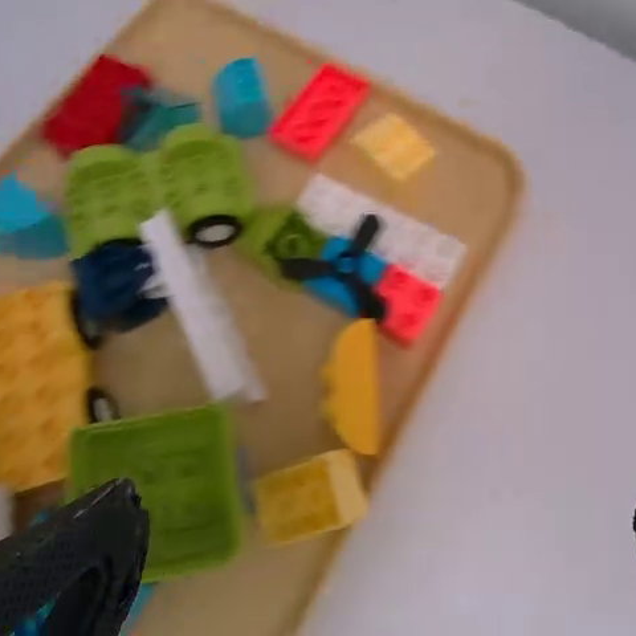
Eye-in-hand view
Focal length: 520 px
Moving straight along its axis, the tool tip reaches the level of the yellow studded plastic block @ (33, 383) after 5.1 in.
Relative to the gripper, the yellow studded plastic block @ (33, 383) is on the left.
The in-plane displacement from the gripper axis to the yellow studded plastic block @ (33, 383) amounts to 6.4 in left and 2.2 in down.
